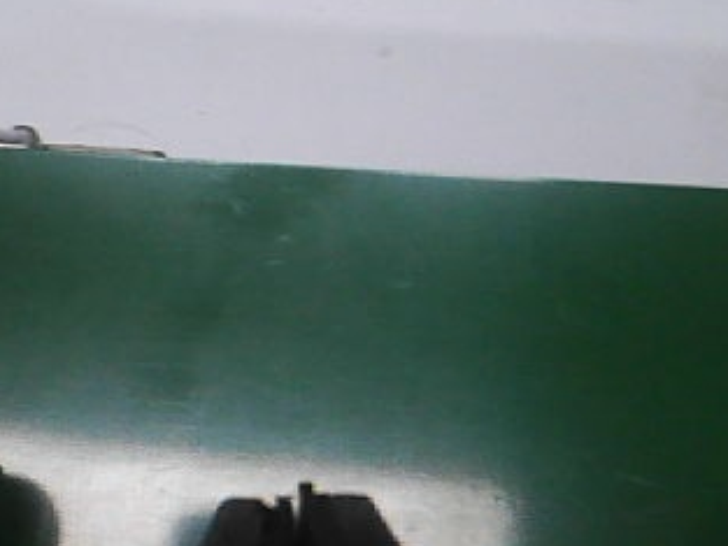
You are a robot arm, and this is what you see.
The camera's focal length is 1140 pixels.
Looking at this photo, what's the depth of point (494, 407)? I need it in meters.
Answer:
about 0.294 m
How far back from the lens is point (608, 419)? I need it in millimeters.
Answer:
about 295 mm
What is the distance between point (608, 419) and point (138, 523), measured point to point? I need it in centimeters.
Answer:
about 12.2 cm
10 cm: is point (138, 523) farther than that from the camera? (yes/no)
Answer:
yes
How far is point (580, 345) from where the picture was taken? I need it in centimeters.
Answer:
about 29.9 cm
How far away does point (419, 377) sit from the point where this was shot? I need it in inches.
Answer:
about 11.6 in
